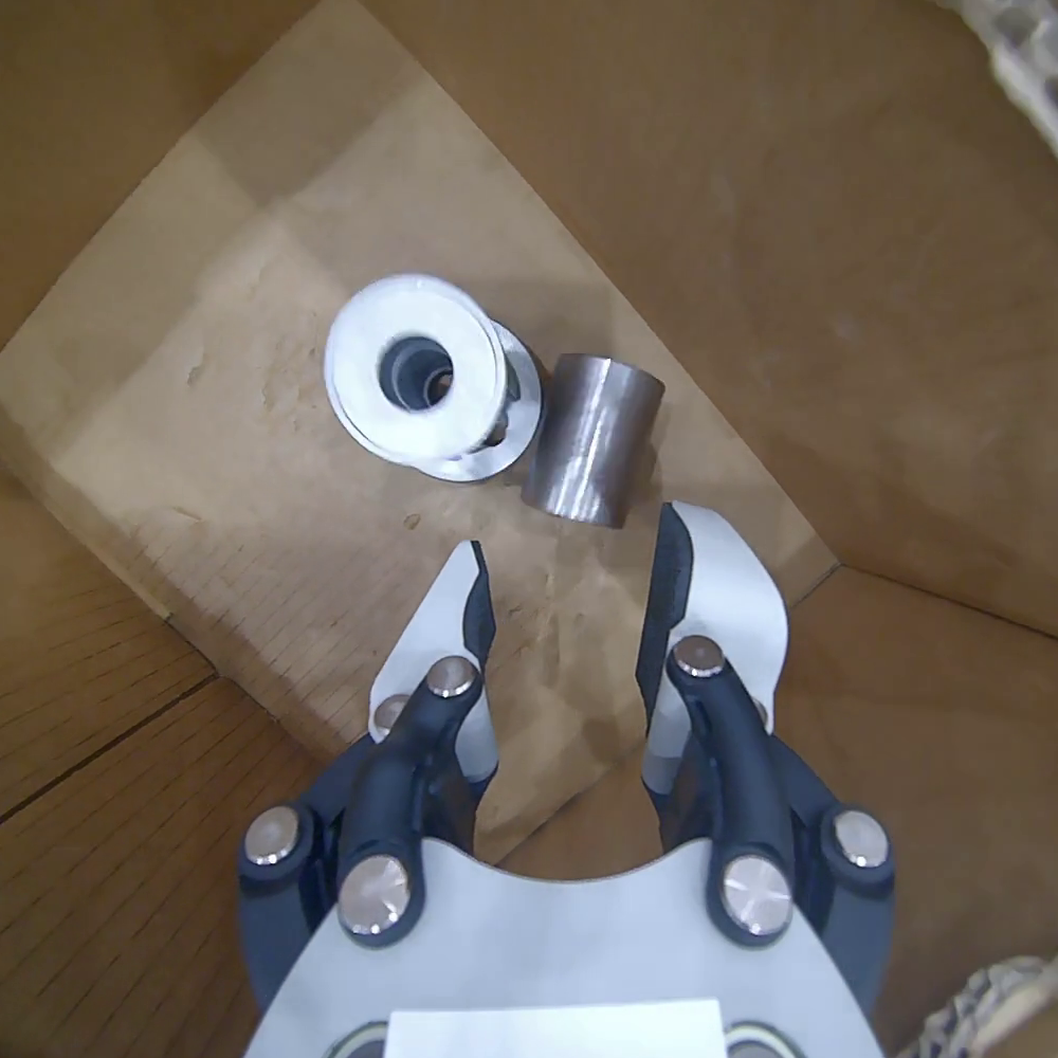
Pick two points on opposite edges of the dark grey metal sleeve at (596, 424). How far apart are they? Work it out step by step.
True size ~ 5.2 cm
Opposite edges: (572, 521), (613, 360)
Size in the image = sqrt((613 - 572)**2 + (521 - 360)**2) = 166 px
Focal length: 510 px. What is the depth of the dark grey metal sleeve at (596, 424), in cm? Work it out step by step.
Distance = focal length * true size / size in the image = 510 * 5.2 / 166 = 16.0 cm
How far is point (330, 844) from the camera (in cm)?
6.8
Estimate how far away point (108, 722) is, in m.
0.148
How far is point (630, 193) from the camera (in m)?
0.133
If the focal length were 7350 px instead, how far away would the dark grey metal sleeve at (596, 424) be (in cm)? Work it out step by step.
Distance = focal length * true size / size in the image = 7350 * 5.2 / 166 = 230.2 cm
